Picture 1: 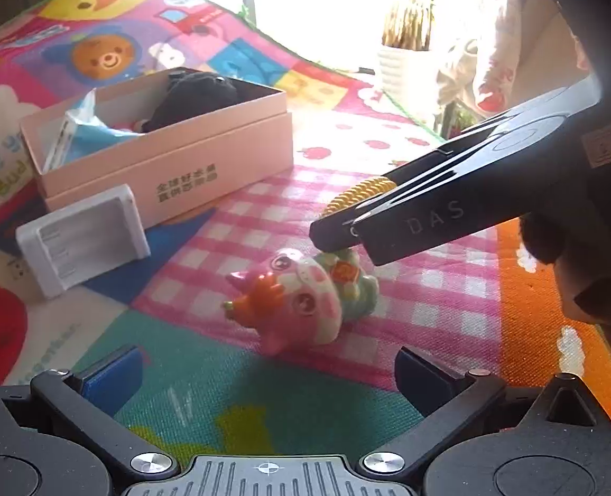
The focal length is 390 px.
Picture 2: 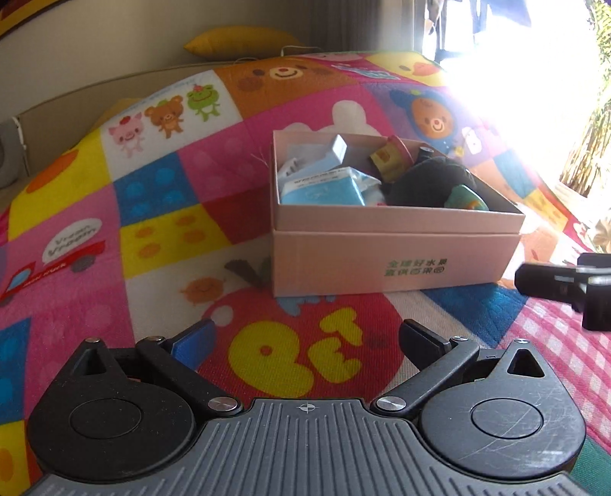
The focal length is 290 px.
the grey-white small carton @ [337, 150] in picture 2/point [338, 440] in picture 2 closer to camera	point [338, 440] in picture 2
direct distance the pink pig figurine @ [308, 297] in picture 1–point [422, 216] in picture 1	5.8 cm
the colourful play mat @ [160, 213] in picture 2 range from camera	28.9 cm
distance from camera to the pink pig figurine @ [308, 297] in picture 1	15.9 cm
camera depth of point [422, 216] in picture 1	12.6 cm
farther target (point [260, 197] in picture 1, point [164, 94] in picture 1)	point [164, 94] in picture 1
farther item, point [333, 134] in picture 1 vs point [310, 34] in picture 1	point [310, 34] in picture 1
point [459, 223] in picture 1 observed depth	12.1 cm
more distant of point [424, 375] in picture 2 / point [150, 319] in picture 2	point [150, 319] in picture 2
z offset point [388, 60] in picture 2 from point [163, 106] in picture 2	22.9 cm
